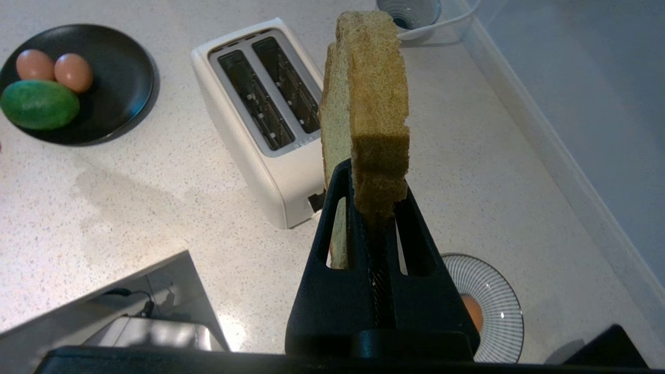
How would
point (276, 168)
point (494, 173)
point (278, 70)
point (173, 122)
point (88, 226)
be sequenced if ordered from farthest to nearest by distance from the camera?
point (494, 173) > point (173, 122) > point (88, 226) > point (278, 70) > point (276, 168)

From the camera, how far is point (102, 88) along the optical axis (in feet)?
1.635

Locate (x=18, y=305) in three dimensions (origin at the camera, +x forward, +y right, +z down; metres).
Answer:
(0.407, -0.387, 0.146)

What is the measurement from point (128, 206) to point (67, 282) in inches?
4.58

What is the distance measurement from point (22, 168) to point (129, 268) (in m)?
0.205

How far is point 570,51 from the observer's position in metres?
0.490

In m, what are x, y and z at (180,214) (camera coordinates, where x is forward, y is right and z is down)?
(0.467, -0.215, 0.039)

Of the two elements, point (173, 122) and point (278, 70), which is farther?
point (173, 122)

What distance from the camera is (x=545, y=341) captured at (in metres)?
0.492

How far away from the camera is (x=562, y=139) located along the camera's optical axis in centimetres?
55.7

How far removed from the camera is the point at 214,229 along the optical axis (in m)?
0.469

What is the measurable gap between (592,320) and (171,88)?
75.6cm

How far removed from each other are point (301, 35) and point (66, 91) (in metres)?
0.359

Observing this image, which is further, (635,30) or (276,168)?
(635,30)

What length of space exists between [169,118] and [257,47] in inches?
8.24

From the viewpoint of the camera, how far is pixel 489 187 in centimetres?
55.6

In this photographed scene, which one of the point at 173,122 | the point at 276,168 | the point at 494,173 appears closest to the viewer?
the point at 276,168

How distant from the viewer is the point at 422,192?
0.534 metres

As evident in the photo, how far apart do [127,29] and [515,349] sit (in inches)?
30.45

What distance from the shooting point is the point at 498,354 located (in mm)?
471

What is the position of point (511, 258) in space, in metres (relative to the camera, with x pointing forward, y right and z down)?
(0.524, 0.286, 0.114)

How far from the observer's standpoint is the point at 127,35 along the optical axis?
51.6cm
